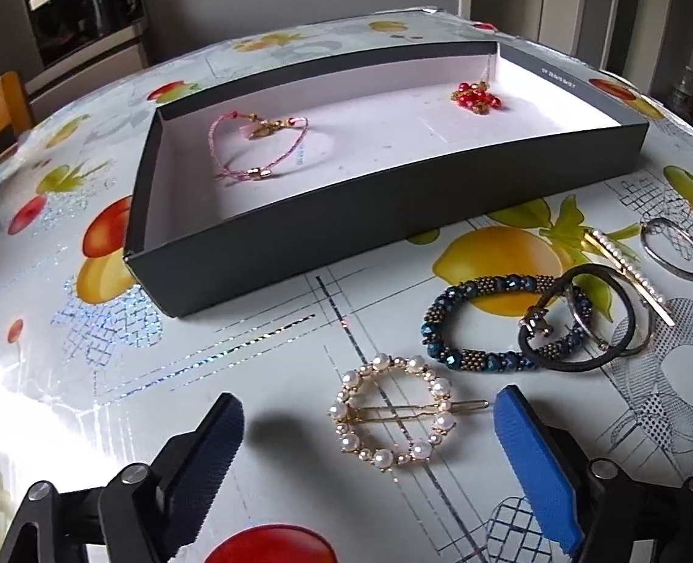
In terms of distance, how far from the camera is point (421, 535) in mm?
91

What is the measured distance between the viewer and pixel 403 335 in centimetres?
13.8

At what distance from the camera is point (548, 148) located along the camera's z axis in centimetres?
15.4

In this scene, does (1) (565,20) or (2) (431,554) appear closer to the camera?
(2) (431,554)

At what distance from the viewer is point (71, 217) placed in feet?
0.74

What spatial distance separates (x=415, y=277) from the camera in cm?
15.6

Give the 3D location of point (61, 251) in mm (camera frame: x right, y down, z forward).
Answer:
(-195, -23, 202)

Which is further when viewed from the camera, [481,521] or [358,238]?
[358,238]

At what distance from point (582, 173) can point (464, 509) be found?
18.6cm

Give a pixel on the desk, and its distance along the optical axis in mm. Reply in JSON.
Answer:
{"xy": [65, 370], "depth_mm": 141}

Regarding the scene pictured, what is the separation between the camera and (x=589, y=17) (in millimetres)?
1469

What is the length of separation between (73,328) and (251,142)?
0.539 feet

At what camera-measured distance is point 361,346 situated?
137 mm

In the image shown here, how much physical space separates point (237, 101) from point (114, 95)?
359 millimetres

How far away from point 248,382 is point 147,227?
0.283 ft

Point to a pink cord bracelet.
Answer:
[254,148]

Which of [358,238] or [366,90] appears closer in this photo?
[358,238]

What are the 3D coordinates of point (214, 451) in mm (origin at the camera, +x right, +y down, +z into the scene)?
(-36, 45, 89)

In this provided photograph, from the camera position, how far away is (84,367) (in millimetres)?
142
